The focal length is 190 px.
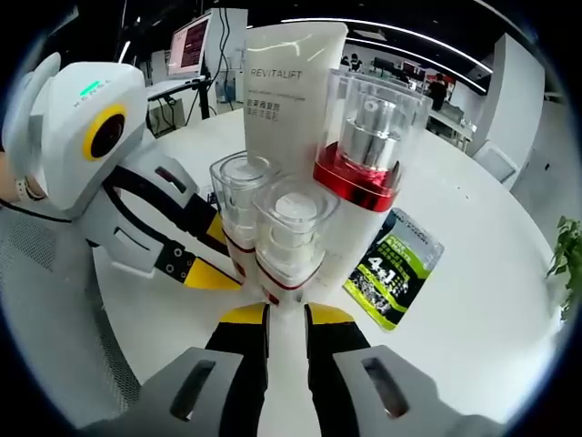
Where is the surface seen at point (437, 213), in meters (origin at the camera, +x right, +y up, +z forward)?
(0.254, 0.010, 0.254)

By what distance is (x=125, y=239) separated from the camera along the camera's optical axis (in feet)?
0.260

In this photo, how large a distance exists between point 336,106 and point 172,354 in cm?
20.4

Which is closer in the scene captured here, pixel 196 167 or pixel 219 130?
pixel 196 167

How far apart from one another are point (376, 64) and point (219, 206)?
17.943 ft

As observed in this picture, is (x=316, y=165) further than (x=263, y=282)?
No

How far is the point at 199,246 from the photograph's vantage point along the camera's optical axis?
0.190 m

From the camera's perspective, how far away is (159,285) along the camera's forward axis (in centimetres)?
15.4

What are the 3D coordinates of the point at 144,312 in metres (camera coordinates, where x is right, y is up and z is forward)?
(-0.139, -0.090, 0.131)

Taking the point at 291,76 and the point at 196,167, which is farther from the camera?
the point at 196,167

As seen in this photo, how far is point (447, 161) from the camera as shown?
437mm

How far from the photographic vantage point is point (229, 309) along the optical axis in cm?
14.8

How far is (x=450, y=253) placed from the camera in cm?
19.8

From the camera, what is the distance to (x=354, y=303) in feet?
0.518

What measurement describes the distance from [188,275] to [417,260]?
0.231 m

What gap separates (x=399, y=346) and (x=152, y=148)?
257 millimetres

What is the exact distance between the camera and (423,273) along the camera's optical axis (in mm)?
176
